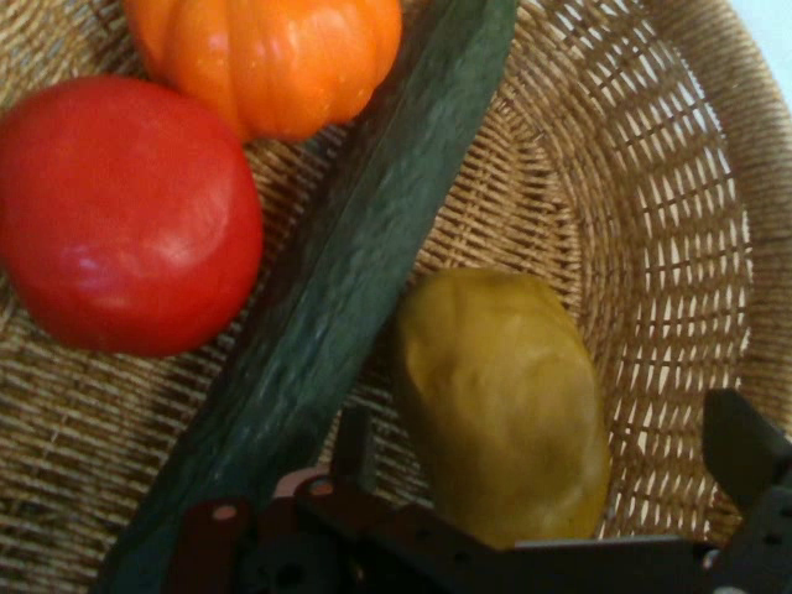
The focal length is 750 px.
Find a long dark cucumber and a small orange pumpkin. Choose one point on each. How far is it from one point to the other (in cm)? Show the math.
Long dark cucumber: at (339, 290), depth: about 21.1 cm
Small orange pumpkin: at (266, 56), depth: about 20.7 cm
Gap in the image plane: about 6.7 cm
Depth gap = 21.1 - 20.7 = 0.4 cm
Total distance = sqrt(gap in the image plane^2 + depth gap^2) = sqrt(6.7^2 + 0.4^2) = 6.7 cm
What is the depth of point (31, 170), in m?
0.182
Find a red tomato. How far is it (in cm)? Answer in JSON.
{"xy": [124, 217], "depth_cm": 18.4}
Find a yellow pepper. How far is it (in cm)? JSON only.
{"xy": [506, 402], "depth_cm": 20.6}
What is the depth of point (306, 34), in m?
0.209
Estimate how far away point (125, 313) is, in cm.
18.9
